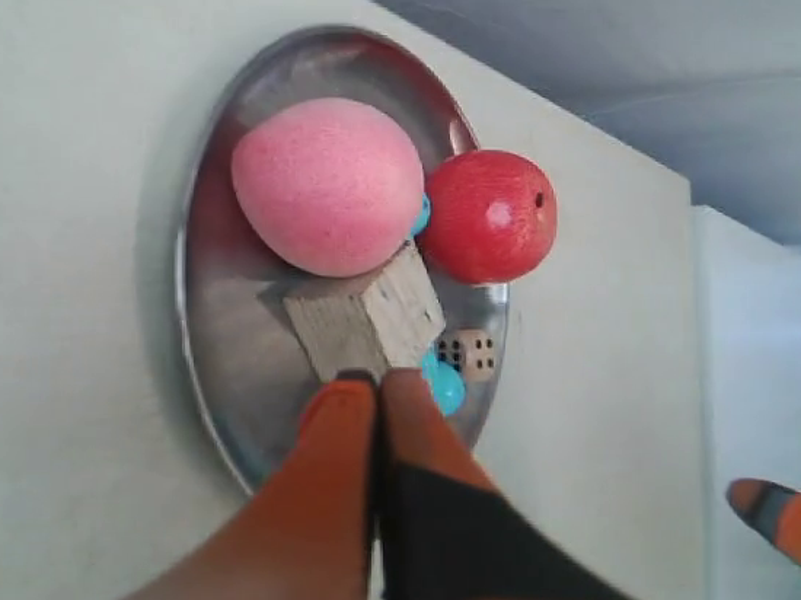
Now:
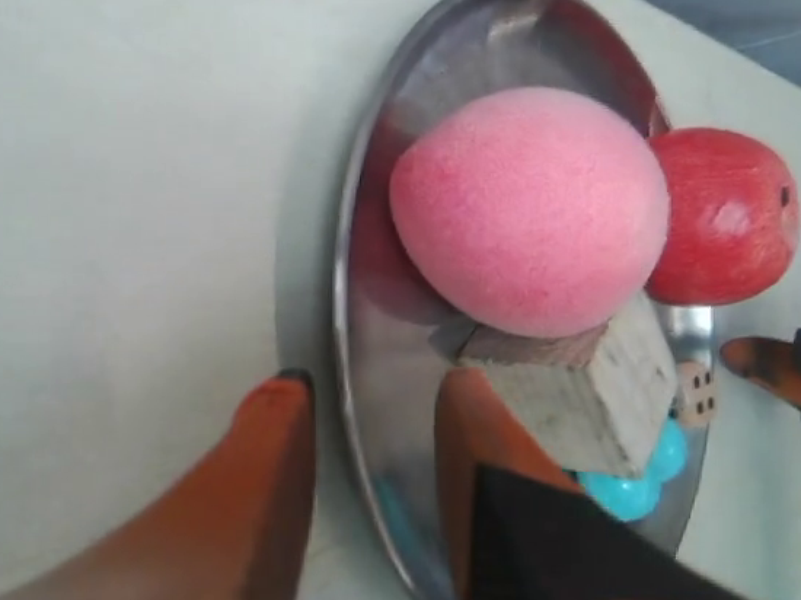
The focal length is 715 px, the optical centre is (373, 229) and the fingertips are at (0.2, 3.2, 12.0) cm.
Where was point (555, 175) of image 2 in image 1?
[335, 151]
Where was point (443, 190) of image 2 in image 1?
[263, 160]
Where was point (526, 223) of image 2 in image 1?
[313, 183]
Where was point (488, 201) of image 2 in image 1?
[291, 167]
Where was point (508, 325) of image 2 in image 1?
[310, 266]
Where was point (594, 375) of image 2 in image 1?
[366, 302]
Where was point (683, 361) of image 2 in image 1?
[471, 327]
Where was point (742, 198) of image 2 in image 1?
[505, 198]
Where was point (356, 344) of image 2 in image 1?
[196, 270]
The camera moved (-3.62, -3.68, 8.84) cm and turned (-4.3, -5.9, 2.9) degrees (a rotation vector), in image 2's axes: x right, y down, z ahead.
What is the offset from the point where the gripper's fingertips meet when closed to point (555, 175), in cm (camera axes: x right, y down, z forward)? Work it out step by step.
In image 1: (335, 151)
Lens distortion: small
Corrected for the turn = (335, 151) rotated by (4.3, 5.9, -2.9) degrees = (403, 96)
Disparity in x = 403 − 555 = -152 px
Pixels from centre = 403 − 373 = 30 px
Depth = (focal length × move right − pixels from centre × move ahead) / disparity = (715 × (-3.62) − 30 × 8.84) / (-152) = (-2588.3 − 265.2) / (-152) = -2853.5 / (-152) = 18.8 cm
Right of the camera = (x − centre x) × depth / focal length = (555 − 373) × 18.8 / 715 = 4.8 cm
Down from the camera = (y − centre y) × depth / focal length = (175 − 229) × 18.8 / 715 = -1.4 cm
From the fingertips = (right, down, depth) − fingertips = (4.8, -1.4, 18.8) − (0.2, 3.2, 12.0) = (4.6, -4.6, 6.8) cm
If I closed now, would that point be between the fingertips? no
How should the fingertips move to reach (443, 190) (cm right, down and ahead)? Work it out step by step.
In image 1: (263, 160)
Lens distortion: small
Corrected for the turn = (263, 160) rotated by (4.3, 5.9, -2.9) degrees = (332, 110)
Disparity in x = 332 − 443 = -111 px
Pixels from centre = 332 − 373 = -41 px
Depth = (focal length × move right − pixels from centre × move ahead) / disparity = (715 × (-3.62) − (-41) × 8.84) / (-111) = (-2588.3 − (-362.44)) / (-111) = -2225.86 / (-111) = 20.1 cm
Right of the camera = (x − centre x) × depth / focal length = (443 − 373) × 20.1 / 715 = 2.0 cm
Down from the camera = (y − centre y) × depth / focal length = (190 − 229) × 20.1 / 715 = -1.1 cm
From the fingertips = (right, down, depth) − fingertips = (2.0, -1.1, 20.1) − (0.2, 3.2, 12.0) = (1.8, -4.3, 8.1) cm
If I closed now, would that point be between the fingertips? no
